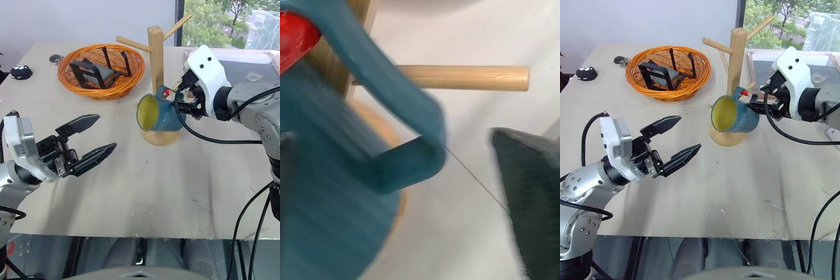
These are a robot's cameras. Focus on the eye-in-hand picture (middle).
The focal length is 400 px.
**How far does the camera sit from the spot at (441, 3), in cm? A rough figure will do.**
34 cm

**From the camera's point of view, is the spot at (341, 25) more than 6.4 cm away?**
yes

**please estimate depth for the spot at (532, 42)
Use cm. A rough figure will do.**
35 cm

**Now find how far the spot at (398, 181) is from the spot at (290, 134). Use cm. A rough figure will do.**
4 cm

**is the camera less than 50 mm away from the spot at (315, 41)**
no

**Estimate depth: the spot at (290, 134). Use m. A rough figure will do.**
0.10 m

